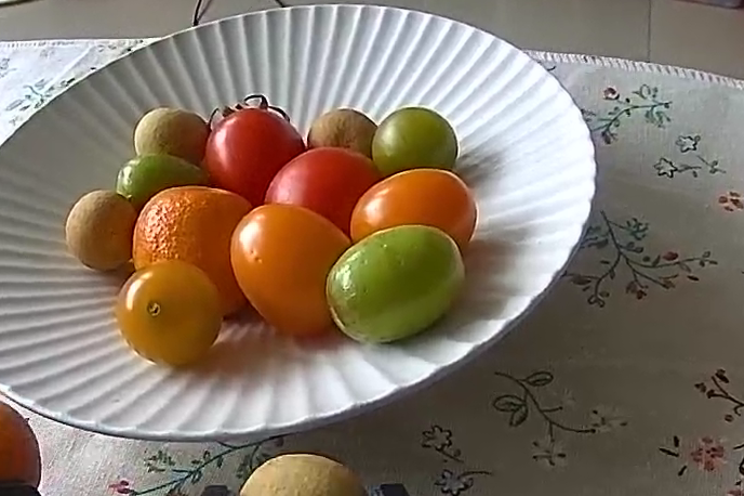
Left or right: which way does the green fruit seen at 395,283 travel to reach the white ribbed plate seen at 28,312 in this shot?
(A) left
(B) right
A
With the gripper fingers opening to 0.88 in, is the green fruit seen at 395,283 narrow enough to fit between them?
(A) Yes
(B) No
B
